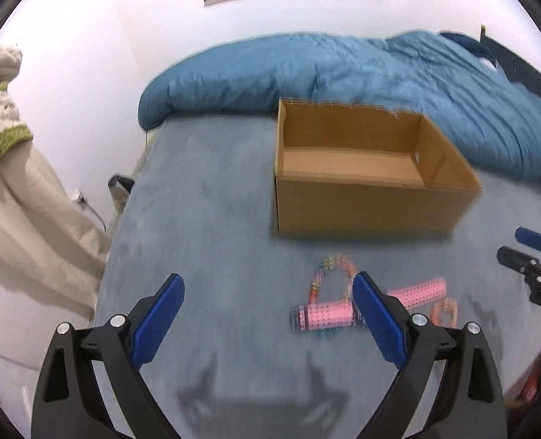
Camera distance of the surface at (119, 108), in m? 1.133 m
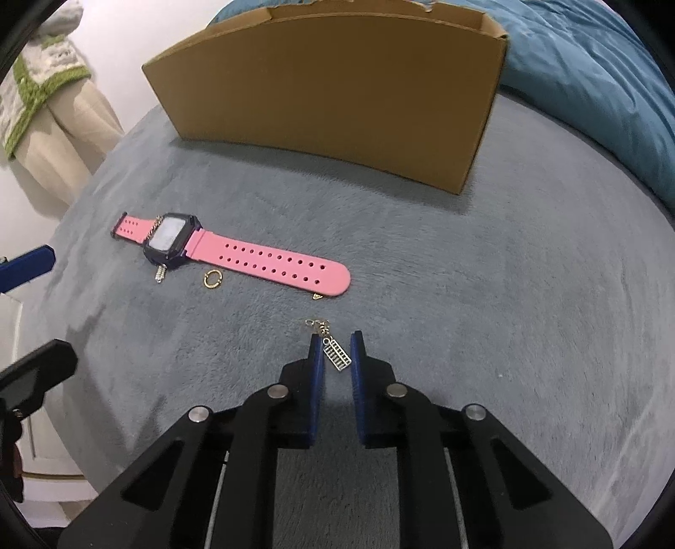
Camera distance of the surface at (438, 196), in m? 0.156 m
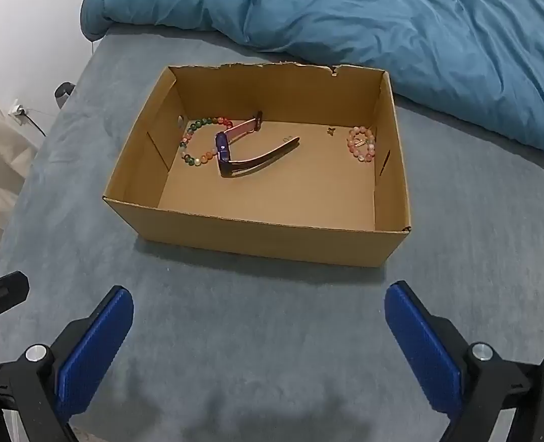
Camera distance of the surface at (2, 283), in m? 0.121 m
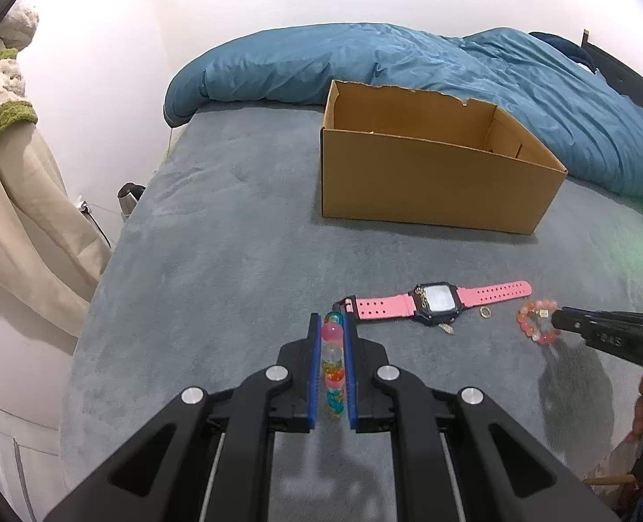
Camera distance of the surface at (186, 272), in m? 0.279 m
